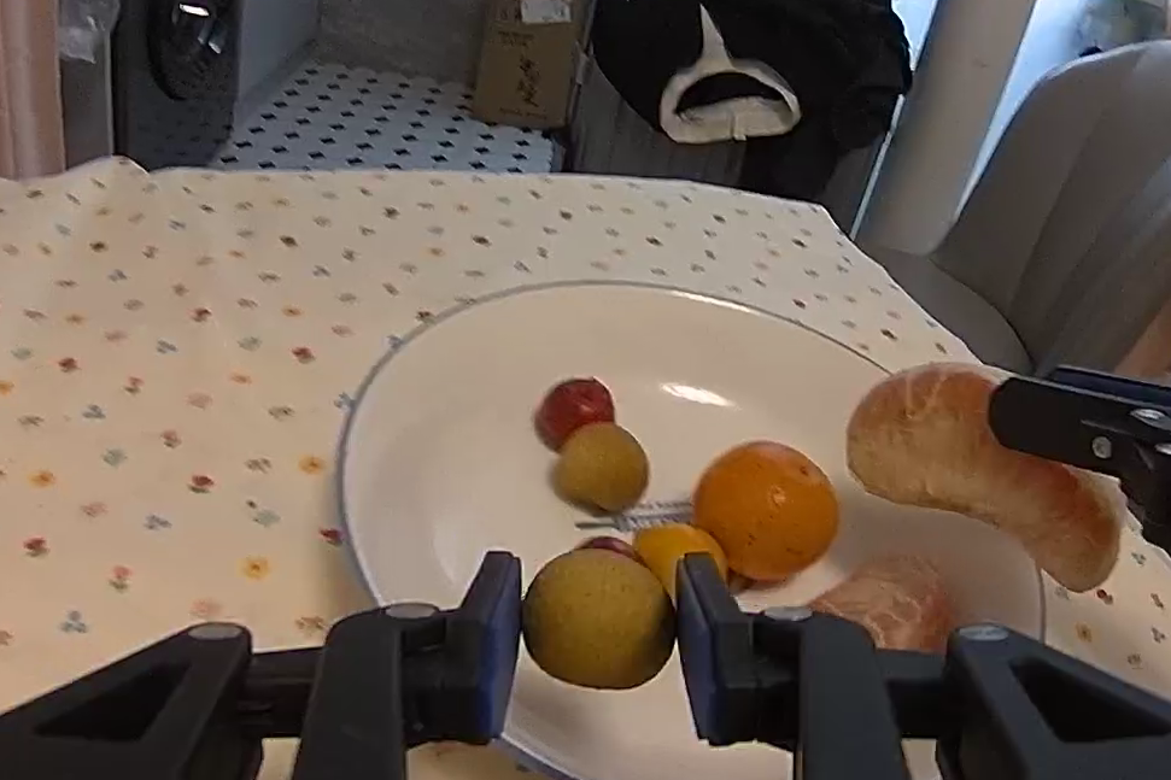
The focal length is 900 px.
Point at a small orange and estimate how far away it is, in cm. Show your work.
Pixel: (763, 499)
Edges: (723, 453), (811, 562)
Size in the image = √((811 - 723)² + (562 - 453)²) = 140 px
Actual size ≈ 4.1 cm
Depth = focal length × actual size / size in the image = 900 × 4.1 / 140 = 26.4 cm
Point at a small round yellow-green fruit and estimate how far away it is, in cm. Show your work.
Pixel: (602, 471)
Edges: (559, 452), (648, 480)
Size in the image = √((648 - 559)² + (480 - 452)²) = 93 px
Actual size ≈ 2.8 cm
Depth = focal length × actual size / size in the image = 900 × 2.8 / 93 = 27.1 cm
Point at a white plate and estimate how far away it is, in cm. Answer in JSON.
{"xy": [441, 461], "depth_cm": 26.0}
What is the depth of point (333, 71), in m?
2.555
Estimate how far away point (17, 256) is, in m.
0.306
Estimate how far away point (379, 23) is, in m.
2.557
